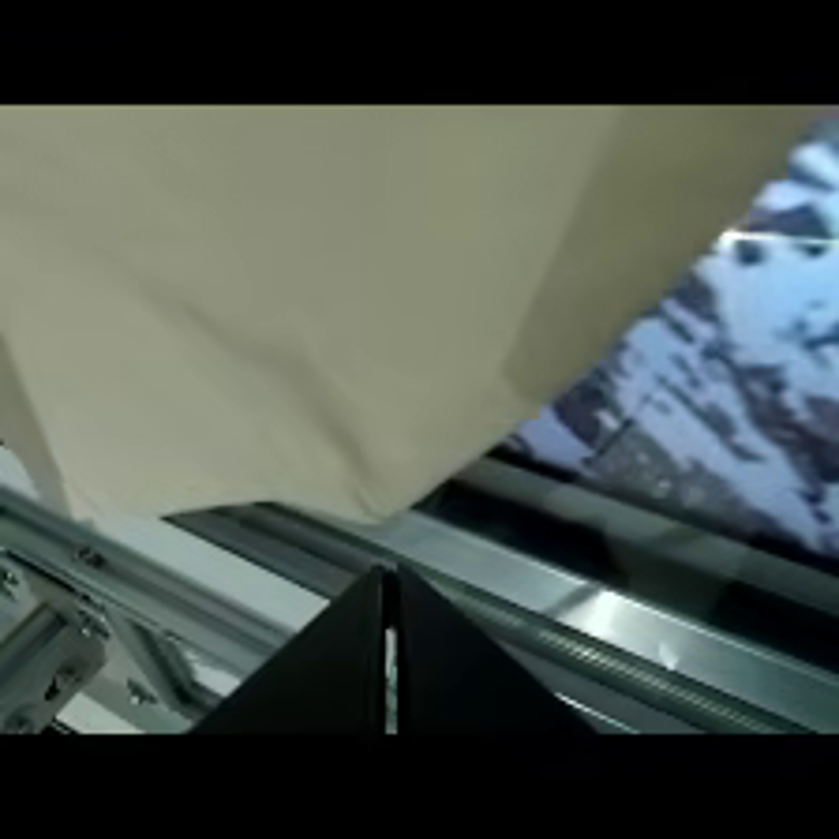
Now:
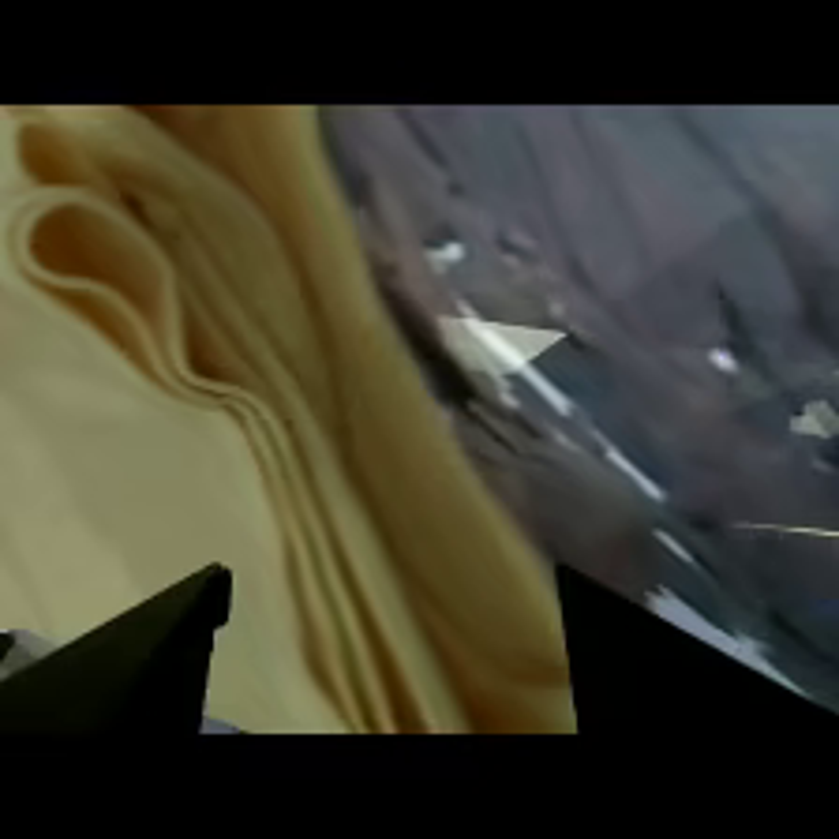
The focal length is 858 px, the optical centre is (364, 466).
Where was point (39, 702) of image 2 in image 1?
on the gripper
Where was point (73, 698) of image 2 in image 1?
on the gripper
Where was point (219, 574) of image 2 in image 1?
on the gripper
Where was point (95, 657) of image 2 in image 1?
on the gripper
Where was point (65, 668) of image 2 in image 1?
on the gripper
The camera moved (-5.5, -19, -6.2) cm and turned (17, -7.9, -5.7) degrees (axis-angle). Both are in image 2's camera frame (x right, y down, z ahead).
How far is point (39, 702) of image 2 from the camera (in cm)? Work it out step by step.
In image 1: it moves with the camera, so can't triangulate
Depth by eye ≈ 10.9 cm
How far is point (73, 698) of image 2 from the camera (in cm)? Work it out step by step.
In image 1: it moves with the camera, so can't triangulate
Depth by eye ≈ 11.0 cm
